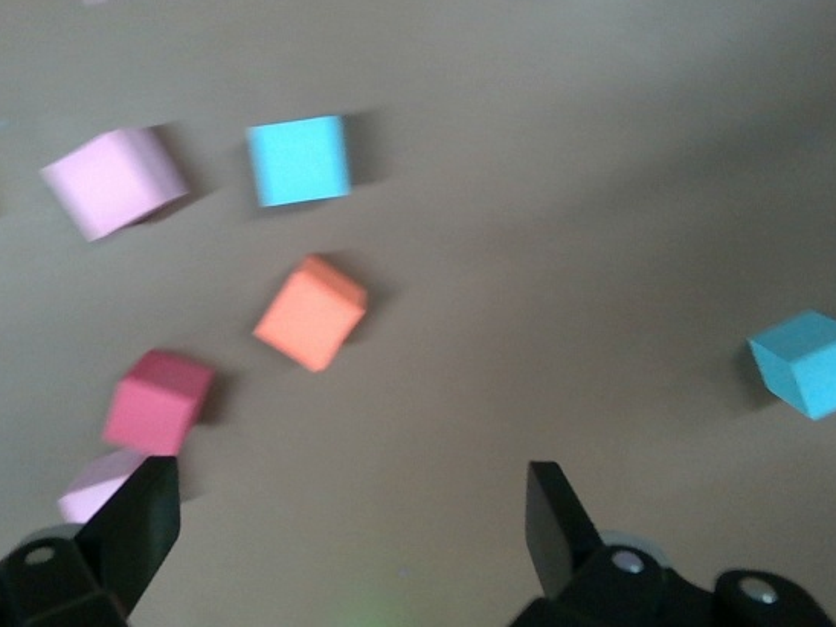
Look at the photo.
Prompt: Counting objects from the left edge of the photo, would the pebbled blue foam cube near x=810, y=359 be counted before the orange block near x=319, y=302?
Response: no

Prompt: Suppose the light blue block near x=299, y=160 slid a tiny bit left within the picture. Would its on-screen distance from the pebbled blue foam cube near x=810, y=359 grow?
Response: yes

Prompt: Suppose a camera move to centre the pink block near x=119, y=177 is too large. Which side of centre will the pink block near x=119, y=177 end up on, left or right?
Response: right

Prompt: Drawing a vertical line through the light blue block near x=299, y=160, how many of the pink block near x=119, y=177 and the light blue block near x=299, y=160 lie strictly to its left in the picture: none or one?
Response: one

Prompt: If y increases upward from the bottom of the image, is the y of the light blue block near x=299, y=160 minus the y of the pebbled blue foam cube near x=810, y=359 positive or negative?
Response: positive

